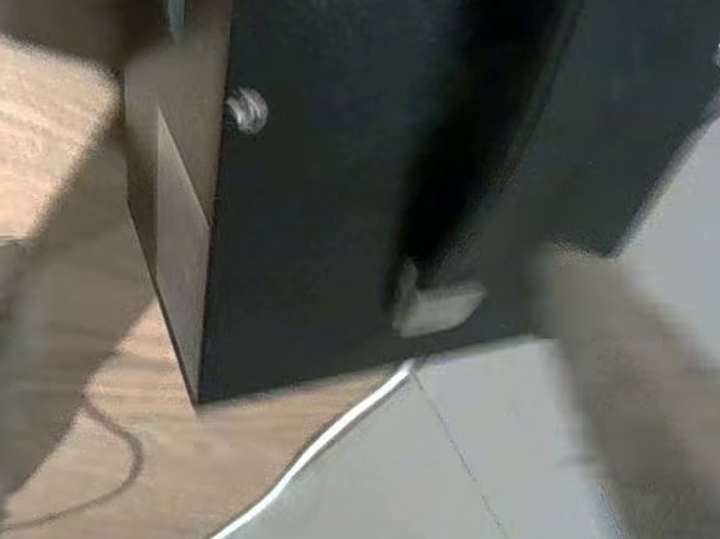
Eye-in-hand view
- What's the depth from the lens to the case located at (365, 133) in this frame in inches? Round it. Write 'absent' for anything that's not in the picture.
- approximately 8 inches
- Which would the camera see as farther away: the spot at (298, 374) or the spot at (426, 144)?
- the spot at (298, 374)
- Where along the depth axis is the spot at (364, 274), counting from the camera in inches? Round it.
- approximately 10 inches
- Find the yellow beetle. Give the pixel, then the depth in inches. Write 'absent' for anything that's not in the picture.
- absent
